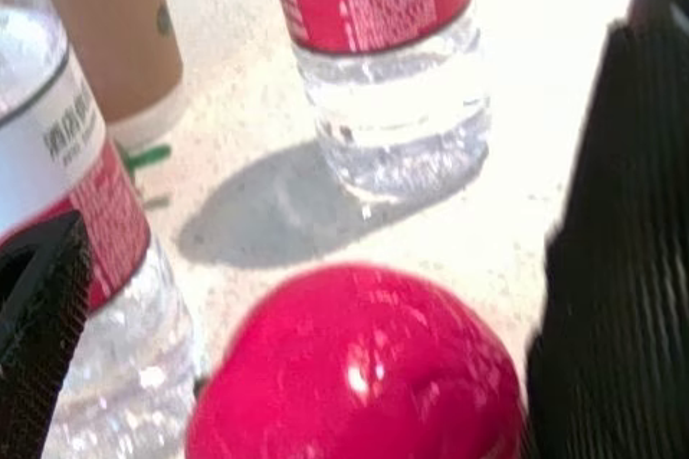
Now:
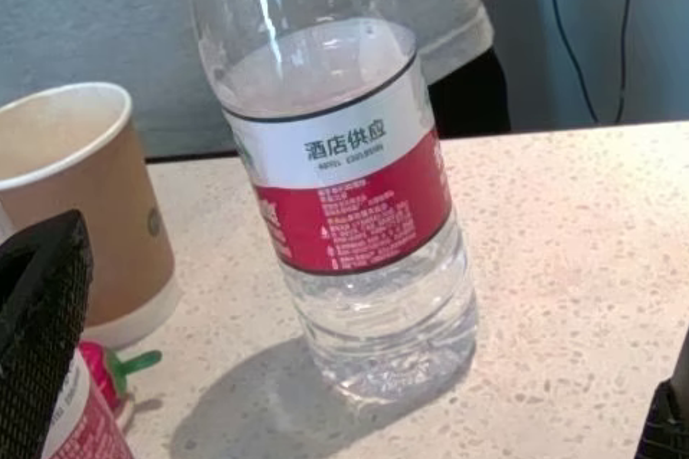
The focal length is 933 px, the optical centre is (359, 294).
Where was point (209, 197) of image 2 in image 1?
[217, 13]
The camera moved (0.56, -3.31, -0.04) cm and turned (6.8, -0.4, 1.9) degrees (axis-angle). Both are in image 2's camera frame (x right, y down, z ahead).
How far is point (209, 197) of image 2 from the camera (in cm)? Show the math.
Match in image 1: (217, 13)
Lens distortion: small
Corrected for the turn = (217, 13) rotated by (-6.8, 0.4, -1.9) degrees = (220, 135)
Shift in y = 135 − 197 = -62 px
Pixels from centre = 135 − 294 = -159 px
Depth = (focal length × move down − pixels from centre × move ahead) ÷ shift = (933 × (-3.31) − (-159) × (-0.04)) ÷ (-62) = (-3088.23 − 6.36) ÷ (-62) = -3094.59 ÷ (-62) = 49.9 cm
